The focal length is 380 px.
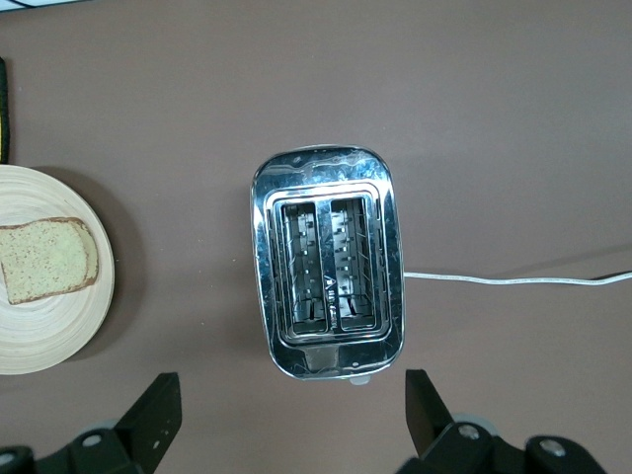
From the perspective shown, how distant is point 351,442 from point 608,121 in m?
0.627

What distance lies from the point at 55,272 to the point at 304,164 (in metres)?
0.429

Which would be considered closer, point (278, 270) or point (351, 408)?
point (278, 270)

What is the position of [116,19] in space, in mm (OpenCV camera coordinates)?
(-297, -322, 556)

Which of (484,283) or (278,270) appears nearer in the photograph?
(278,270)

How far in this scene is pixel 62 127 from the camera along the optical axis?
0.565m

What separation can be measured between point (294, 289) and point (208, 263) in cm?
21.1

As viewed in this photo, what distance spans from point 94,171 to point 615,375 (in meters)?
0.860

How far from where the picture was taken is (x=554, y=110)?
0.564 metres

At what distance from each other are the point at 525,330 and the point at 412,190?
0.280 m

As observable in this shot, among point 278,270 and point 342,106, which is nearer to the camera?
point 278,270

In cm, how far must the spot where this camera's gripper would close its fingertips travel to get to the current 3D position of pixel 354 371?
25.7

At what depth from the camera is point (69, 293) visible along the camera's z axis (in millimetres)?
561

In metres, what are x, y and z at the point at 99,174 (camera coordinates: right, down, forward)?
(-0.329, -0.097, 0.570)

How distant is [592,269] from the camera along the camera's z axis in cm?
57.9

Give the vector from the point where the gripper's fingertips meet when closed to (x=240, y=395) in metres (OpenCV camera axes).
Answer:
(-0.110, 0.184, 0.428)

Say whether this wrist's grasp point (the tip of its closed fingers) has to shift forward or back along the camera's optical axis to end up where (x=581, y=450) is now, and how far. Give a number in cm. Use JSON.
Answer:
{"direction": "back", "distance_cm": 7.0}

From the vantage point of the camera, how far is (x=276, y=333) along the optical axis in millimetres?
403

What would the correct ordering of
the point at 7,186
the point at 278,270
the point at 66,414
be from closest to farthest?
the point at 278,270 < the point at 7,186 < the point at 66,414

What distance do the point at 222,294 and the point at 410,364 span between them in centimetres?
30.8

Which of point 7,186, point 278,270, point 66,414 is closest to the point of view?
point 278,270

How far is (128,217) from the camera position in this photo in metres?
0.575

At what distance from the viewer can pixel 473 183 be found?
0.571 meters

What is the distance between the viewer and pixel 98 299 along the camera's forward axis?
1.806 feet

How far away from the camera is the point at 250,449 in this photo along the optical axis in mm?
597

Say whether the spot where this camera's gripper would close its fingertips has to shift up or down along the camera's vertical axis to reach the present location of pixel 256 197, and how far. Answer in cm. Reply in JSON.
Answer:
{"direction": "up", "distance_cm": 10.3}

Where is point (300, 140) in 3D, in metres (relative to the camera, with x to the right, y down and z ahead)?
(-0.026, -0.145, 0.567)
